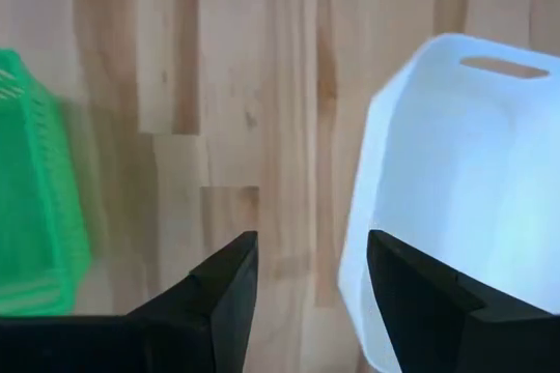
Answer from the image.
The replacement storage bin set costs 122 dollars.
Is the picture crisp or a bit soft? A bit soft and blurry
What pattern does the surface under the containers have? Wood grain in joined strips
What's the spacing between the jaw tips and the green basket seen at 9,187? [centimetres] The gap from the gripper tips to the green basket seen at 9,187 is around 25.3 cm.
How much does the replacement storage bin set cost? 122 dollars
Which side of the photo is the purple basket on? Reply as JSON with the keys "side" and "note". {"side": "left", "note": "The basket on the left is green, not purple."}
